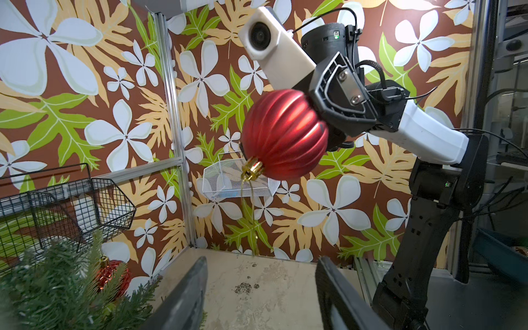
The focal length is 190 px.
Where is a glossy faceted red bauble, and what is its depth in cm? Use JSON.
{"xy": [285, 132], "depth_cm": 10.0}
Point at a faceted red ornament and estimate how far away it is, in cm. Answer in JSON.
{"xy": [109, 266], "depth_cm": 27.2}
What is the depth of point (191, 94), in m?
0.79
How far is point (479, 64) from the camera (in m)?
0.48
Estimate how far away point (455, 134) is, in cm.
29.9
